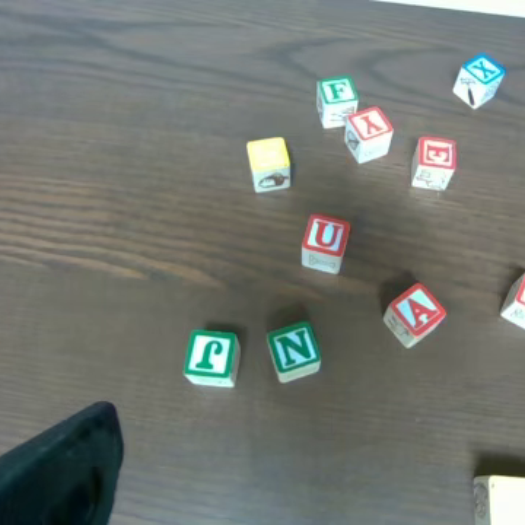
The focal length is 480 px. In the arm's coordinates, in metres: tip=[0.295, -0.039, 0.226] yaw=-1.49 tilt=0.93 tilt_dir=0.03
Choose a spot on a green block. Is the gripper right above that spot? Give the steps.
Green block: at (290, 341)
Spot straight below the gripper: (296, 480)
Error right in the image ~ -0.006 m
Error up in the image ~ 0.082 m
Image right, in the arm's axes = (cos(yaw), sin(yaw)) = (cos(-1.49), sin(-1.49)) = (0.081, -0.997)
Image up, in the arm's axes = (-sin(yaw), cos(yaw)) = (0.997, 0.081)
Move = error right * image right + error up * image up = -0.006 * (0.081, -0.997) + 0.082 * (0.997, 0.081) = (0.081, 0.013) m
Goal = tip + move = (0.295, -0.039) + (0.081, 0.013) = (0.376, -0.026) m
Distance to move = sqrt(0.081**2 + 0.013**2) = 0.082 m
Lined up (within 0.02 m)? 0.082 >= 0.02, so no
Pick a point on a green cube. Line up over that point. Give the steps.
Green cube: at (213, 350)
Spot straight below the gripper: (296, 480)
Error right in the image ~ -0.056 m
Error up in the image ~ 0.076 m
Image right, in the arm's axes = (cos(yaw), sin(yaw)) = (cos(-1.49), sin(-1.49)) = (0.081, -0.997)
Image up, in the arm's axes = (-sin(yaw), cos(yaw)) = (0.997, 0.081)
Move = error right * image right + error up * image up = -0.056 * (0.081, -0.997) + 0.076 * (0.997, 0.081) = (0.071, 0.062) m
Goal = tip + move = (0.295, -0.039) + (0.071, 0.062) = (0.366, 0.023) m
Distance to move = sqrt(0.071**2 + 0.062**2) = 0.094 m
Lined up before the move (within 0.02 m)? 0.094 >= 0.02, so no
